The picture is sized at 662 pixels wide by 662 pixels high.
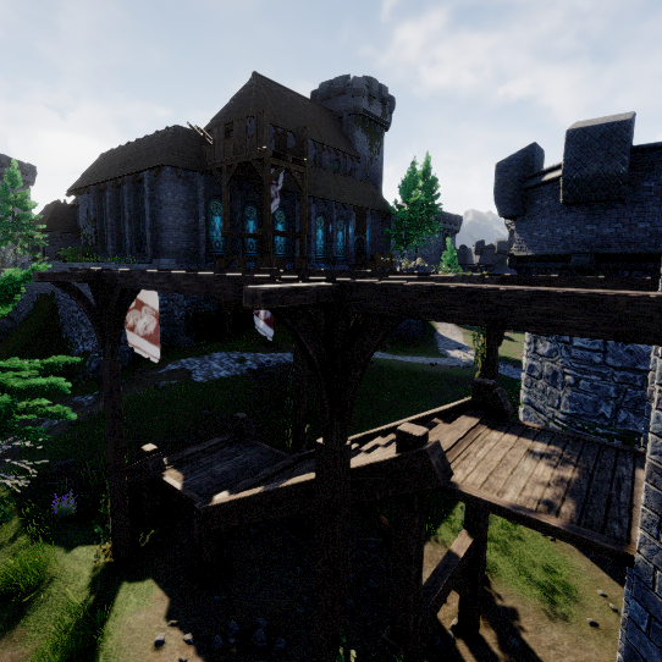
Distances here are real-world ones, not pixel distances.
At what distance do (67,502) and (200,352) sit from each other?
10.6 meters

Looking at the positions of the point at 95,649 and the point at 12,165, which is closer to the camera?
the point at 95,649

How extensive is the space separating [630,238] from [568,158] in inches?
99.7

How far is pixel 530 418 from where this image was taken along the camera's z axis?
13.3 metres

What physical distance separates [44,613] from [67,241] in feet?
140

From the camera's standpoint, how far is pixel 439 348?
125ft

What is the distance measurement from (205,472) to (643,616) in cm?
946

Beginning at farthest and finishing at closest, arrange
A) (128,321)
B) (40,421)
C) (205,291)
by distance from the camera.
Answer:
1. (40,421)
2. (128,321)
3. (205,291)

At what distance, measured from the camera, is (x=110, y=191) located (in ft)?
94.8

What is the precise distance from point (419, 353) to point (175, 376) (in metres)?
22.4

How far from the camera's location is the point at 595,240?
9.87 m

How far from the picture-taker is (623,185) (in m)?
9.04

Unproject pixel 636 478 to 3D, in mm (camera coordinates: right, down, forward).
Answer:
(4273, 2033, 5448)

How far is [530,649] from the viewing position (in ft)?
27.8

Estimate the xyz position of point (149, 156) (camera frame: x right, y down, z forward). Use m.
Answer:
(-11.93, -11.56, 25.54)

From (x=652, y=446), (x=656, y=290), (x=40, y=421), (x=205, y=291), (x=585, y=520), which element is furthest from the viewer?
(x=40, y=421)

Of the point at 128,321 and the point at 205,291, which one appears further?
the point at 128,321

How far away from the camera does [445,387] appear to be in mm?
24791

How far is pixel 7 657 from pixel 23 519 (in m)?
4.57

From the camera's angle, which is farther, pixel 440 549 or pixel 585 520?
pixel 440 549

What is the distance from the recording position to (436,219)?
6700 cm

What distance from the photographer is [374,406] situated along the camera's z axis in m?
20.6

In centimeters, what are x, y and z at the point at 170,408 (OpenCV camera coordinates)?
(-632, 300, 1578)
